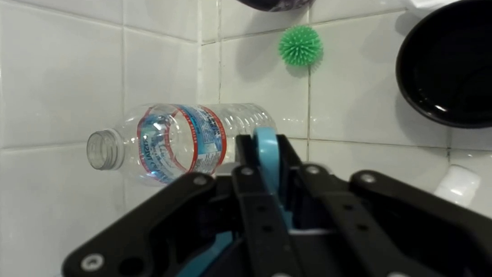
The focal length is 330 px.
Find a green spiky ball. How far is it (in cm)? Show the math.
Pixel: (301, 46)
Edges: (278, 46), (322, 46)
Span in the image = 322 - 278 = 44 px
Actual span ≈ 4.0 cm
Distance from the camera = focal length · actual span / span in the image = 330 · 4.0 / 44 = 30.0 cm
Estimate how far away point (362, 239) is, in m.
0.083
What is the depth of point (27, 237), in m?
0.267
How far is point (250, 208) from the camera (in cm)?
9.7
